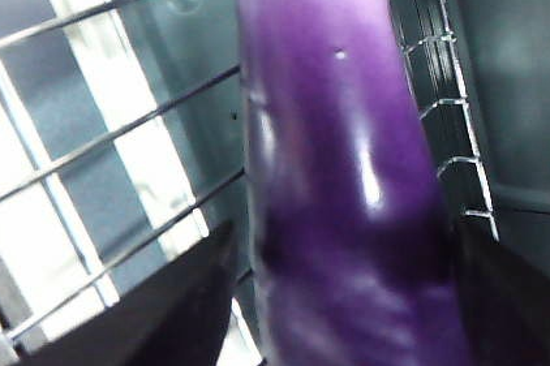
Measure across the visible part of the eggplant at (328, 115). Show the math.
True span ≈ 3.3 cm
Edges: (246, 132), (412, 98)
Span in the image = √((412 − 246)² + (132 − 98)²) = 169 px
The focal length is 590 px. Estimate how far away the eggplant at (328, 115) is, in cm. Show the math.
Depth = focal length × true span / span in the image = 590 × 3.3 / 169 = 11.5 cm
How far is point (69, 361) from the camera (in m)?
0.073
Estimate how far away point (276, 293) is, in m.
0.113
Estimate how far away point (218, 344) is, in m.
0.107
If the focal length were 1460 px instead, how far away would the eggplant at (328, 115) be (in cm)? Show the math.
Depth = focal length × true span / span in the image = 1460 × 3.3 / 169 = 28.5 cm
